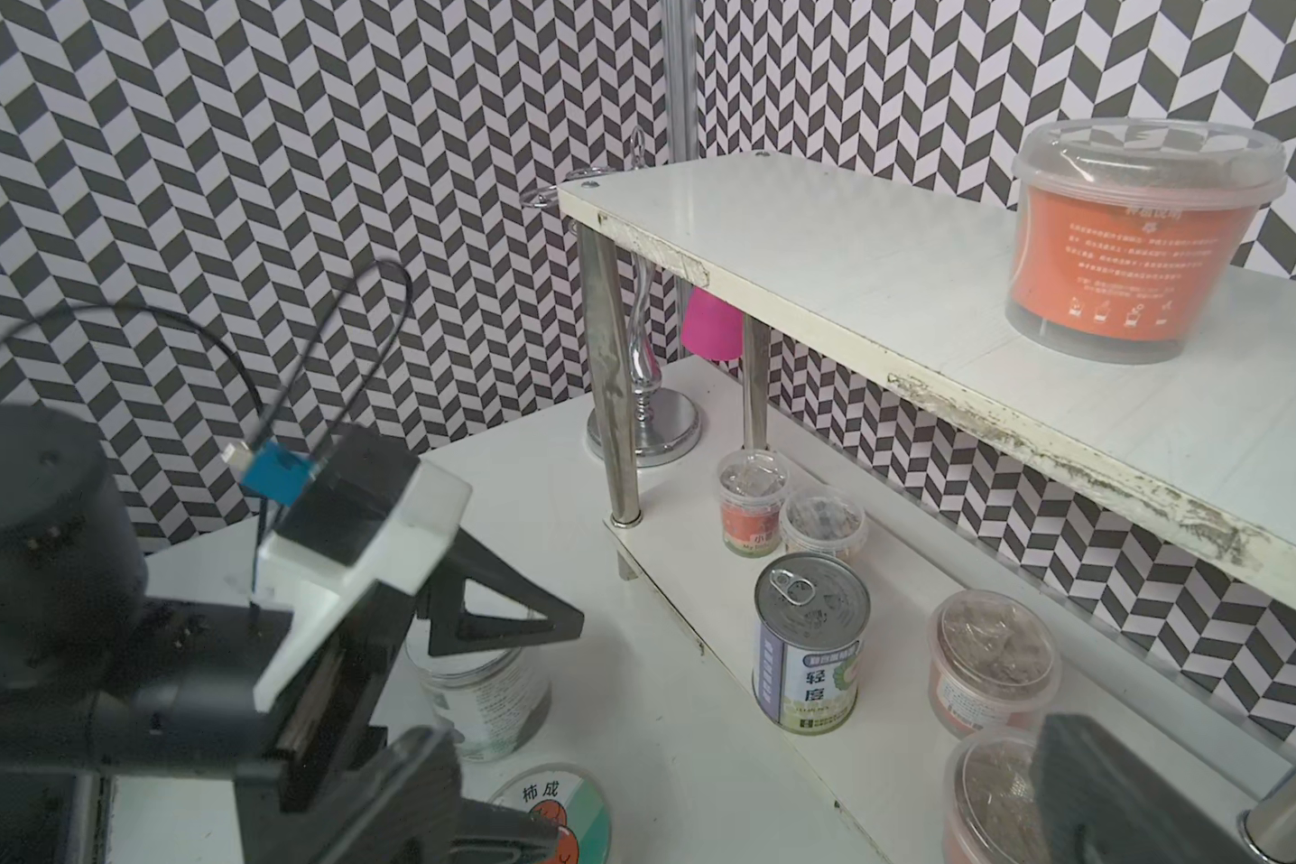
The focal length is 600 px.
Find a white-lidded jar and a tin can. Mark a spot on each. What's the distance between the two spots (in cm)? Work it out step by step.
White-lidded jar: at (991, 643), depth ≈ 38.5 cm
Tin can: at (810, 593), depth ≈ 39.6 cm
Difference across the image ≈ 11.5 cm
Depth difference = 39.6 - 38.5 = 1.1 cm
Total distance = sqrt(difference across the image^2 + depth difference^2) = sqrt(11.5^2 + 1.1^2) = 11.6 cm
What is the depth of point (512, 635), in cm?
29.7
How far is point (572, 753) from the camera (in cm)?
44.7
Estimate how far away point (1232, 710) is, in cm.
47.7
